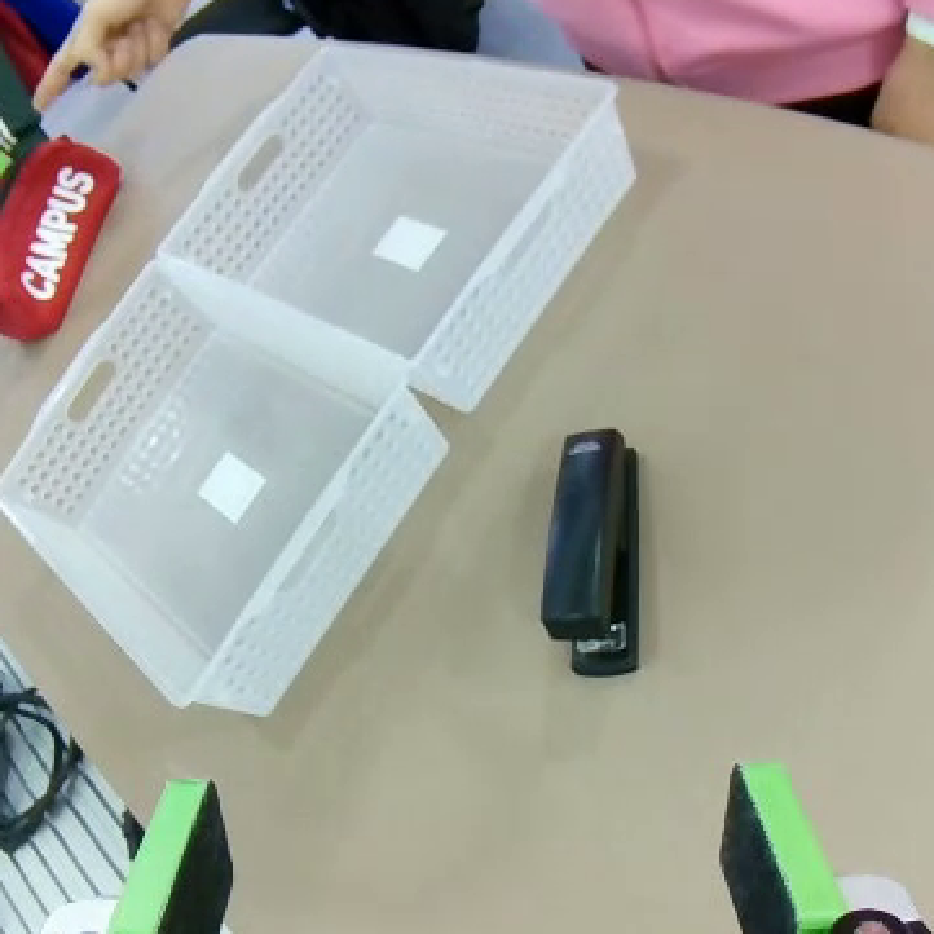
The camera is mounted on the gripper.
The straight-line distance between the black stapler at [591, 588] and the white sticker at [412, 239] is 13.0 inches.
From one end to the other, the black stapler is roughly 4.7 inches.
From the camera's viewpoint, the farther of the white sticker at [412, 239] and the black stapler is the white sticker.
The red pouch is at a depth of 32.4 inches.
